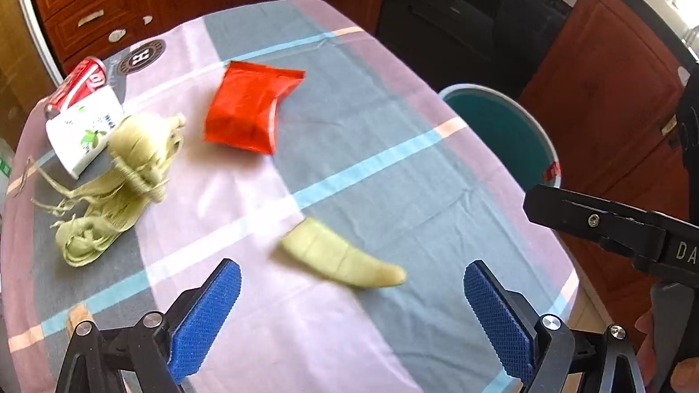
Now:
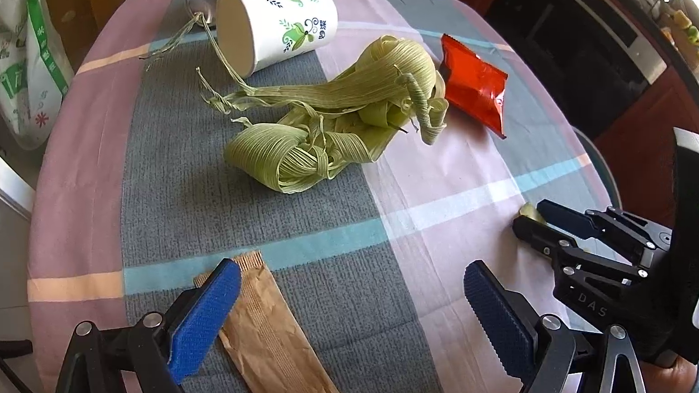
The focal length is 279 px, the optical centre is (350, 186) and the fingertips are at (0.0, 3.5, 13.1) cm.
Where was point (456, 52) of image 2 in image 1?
[230, 80]
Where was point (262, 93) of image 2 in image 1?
[75, 194]
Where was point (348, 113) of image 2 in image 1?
[118, 191]
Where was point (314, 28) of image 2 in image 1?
[102, 125]
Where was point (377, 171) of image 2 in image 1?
[145, 229]
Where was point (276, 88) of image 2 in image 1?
[81, 187]
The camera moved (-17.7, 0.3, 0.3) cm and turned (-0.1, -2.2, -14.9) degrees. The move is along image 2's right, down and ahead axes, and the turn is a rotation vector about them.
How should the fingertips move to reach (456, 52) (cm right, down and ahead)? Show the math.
Same point in image 1: (230, 80)
Lens distortion: too large to triangulate
Depth ≈ 23.7 cm
Right of the camera ≈ 10.5 cm
Down from the camera ≈ -13.2 cm
Offset = (right, down, depth) - fingertips = (10.5, -13.2, 23.7) - (0.0, 3.5, 13.1) = (10.5, -16.7, 10.6) cm
Would the fingertips close on that exact spot? no
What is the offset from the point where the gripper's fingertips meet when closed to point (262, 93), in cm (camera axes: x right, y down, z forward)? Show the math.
Same point in image 1: (75, 194)
Lens distortion: too large to triangulate
Depth ≈ 16.2 cm
Right of the camera ≈ -5.5 cm
Down from the camera ≈ -5.8 cm
Offset = (right, down, depth) - fingertips = (-5.5, -5.8, 16.2) - (0.0, 3.5, 13.1) = (-5.5, -9.3, 3.1) cm
Would the fingertips close on that exact spot? no
